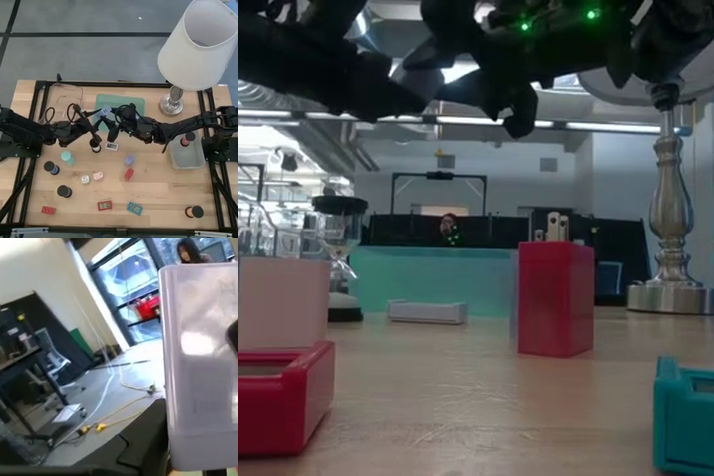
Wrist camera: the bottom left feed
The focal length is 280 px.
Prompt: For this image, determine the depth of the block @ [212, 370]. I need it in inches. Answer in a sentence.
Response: From the lens, the block @ [212, 370] is about 2.9 in away.

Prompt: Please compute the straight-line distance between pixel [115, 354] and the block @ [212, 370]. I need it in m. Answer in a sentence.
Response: Pixel [115, 354] and the block @ [212, 370] are 4.912 m apart.

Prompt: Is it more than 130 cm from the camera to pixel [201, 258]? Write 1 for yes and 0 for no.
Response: 1

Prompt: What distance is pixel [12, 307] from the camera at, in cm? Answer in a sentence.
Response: Pixel [12, 307] has a depth from the camera of 441.5 cm.

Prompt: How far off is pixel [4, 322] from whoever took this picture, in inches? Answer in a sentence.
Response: The distance from the camera to pixel [4, 322] is 161.6 in.

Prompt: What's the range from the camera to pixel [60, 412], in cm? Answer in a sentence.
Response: Measured from the camera, pixel [60, 412] is 369.1 cm away.

